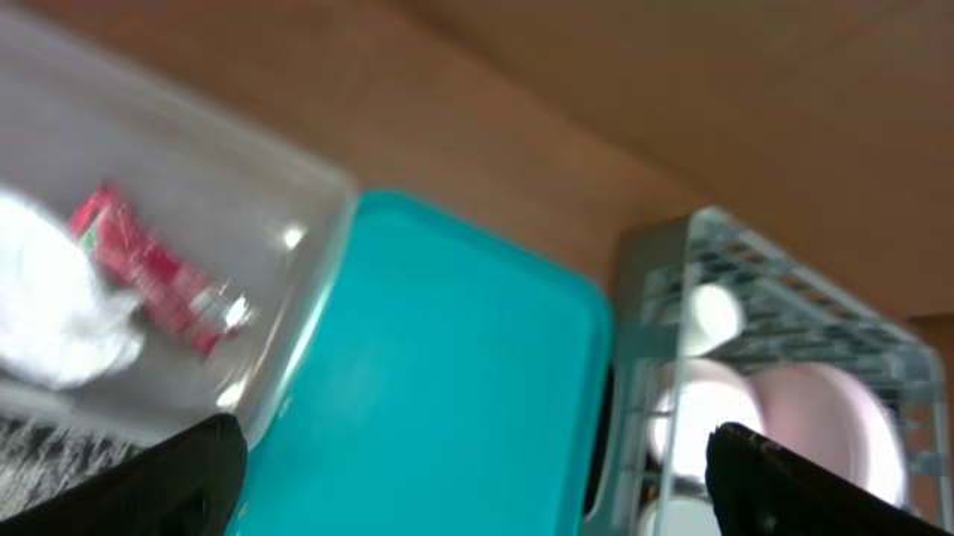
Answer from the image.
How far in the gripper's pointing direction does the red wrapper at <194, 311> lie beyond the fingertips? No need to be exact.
8 in
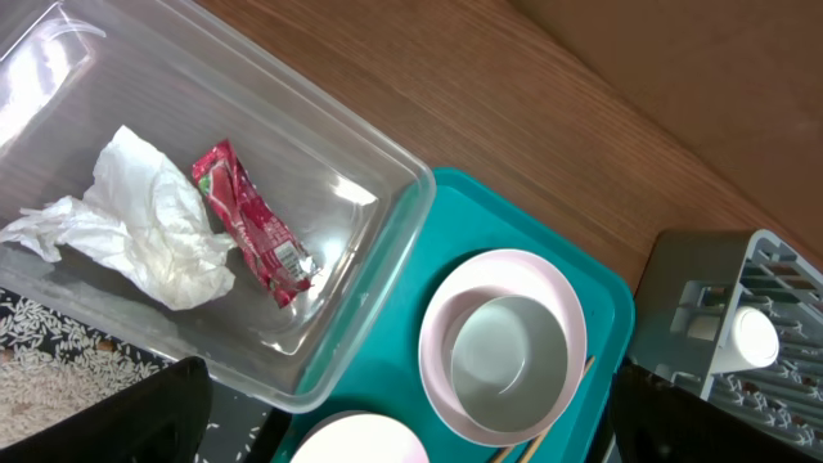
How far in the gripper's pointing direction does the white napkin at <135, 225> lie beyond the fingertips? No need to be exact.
7 in
